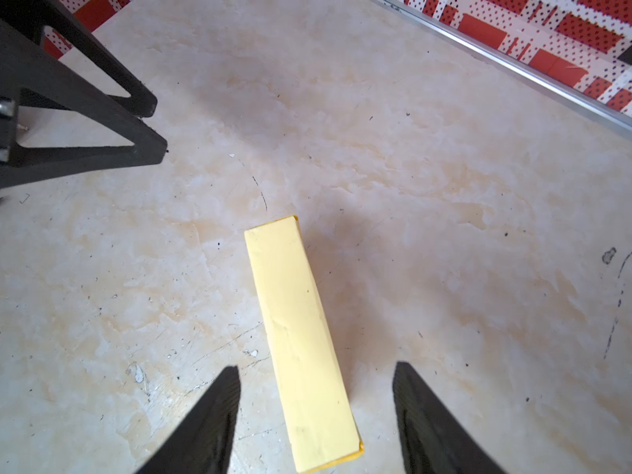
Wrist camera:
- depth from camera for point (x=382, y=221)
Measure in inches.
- 12.1 in.
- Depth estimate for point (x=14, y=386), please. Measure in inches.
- 10.7 in.
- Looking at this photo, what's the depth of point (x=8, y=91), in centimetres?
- 9.9 cm.
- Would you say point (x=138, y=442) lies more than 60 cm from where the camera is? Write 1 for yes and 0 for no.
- 0
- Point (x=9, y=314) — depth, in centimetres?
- 29.2 cm.
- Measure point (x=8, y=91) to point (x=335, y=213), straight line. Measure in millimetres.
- 256 mm.
